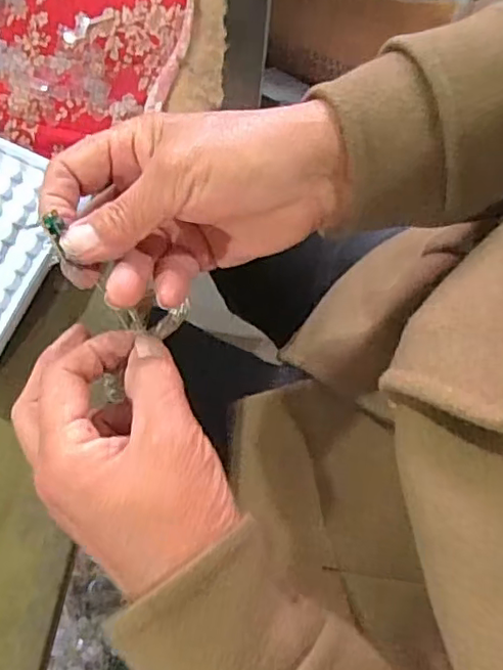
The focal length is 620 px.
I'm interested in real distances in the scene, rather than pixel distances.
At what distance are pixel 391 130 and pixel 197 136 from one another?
8.2 centimetres

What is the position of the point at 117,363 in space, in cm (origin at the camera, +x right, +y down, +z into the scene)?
(-6.0, 1.2, 26.9)

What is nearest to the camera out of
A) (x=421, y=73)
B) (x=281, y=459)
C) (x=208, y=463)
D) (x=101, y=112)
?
(x=208, y=463)

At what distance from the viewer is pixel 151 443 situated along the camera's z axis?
23.2 cm

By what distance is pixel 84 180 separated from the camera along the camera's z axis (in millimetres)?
266

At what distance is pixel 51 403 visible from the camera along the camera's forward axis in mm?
244

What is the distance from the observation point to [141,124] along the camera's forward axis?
0.882 feet

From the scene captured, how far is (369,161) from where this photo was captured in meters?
0.27

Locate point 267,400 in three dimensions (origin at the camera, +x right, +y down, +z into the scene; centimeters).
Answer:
(0.9, 4.4, 42.1)

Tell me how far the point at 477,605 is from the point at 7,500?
0.802ft

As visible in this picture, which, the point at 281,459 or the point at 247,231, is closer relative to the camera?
the point at 247,231

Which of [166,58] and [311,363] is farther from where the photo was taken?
[311,363]

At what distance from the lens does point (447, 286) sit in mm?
266

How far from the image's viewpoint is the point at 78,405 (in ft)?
0.81

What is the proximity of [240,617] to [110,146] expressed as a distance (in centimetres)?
19.6

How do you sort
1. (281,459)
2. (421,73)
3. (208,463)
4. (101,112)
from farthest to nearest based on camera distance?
1. (281,459)
2. (101,112)
3. (421,73)
4. (208,463)

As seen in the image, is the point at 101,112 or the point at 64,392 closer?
the point at 64,392

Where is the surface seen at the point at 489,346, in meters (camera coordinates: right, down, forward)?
(0.083, 0.004, 0.225)

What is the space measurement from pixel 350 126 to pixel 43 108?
0.647ft

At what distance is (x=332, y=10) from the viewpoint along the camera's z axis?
89.3 cm

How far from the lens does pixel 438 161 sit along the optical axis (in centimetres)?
27.5

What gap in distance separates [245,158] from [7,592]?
0.26 meters

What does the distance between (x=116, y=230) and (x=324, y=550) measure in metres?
0.23
